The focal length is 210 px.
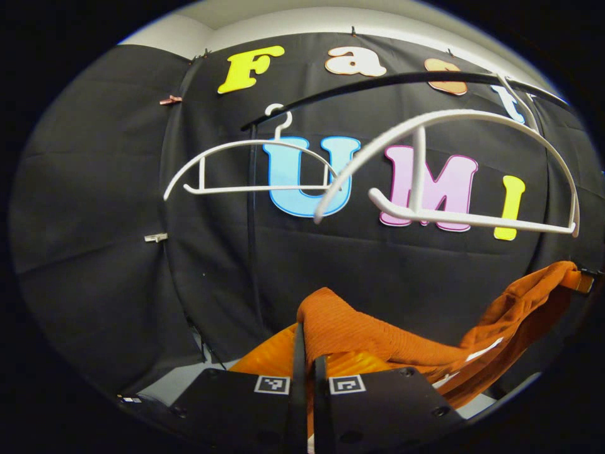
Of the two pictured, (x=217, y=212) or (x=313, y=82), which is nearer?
(x=313, y=82)

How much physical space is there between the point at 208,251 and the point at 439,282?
36.94 inches

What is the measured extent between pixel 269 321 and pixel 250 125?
0.851 m

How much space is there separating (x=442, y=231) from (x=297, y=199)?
504 millimetres

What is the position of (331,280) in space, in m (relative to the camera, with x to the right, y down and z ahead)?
(0.104, 0.218, 0.688)

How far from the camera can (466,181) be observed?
490 millimetres

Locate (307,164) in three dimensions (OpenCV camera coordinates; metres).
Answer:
(0.014, -0.229, 0.620)

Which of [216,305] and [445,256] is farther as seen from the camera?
[216,305]

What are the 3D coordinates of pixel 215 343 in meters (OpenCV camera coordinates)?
(-0.504, 0.748, 0.892)

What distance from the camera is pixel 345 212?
62.1cm

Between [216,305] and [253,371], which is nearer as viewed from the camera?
[253,371]

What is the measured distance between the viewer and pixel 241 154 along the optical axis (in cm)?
67.2

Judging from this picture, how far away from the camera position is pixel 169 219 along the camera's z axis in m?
0.732

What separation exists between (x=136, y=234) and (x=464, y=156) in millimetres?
1240

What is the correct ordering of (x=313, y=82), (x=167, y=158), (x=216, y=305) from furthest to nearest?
(x=216, y=305) → (x=167, y=158) → (x=313, y=82)

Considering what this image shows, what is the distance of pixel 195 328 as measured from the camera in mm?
855

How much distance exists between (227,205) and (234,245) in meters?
0.182

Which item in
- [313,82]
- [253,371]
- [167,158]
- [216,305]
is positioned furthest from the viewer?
[216,305]

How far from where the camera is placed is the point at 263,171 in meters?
0.660

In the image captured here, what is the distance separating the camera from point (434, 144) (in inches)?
19.78

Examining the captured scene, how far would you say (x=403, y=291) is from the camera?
2.081ft

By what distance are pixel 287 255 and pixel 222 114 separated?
2.259ft

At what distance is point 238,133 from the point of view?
65.5 centimetres
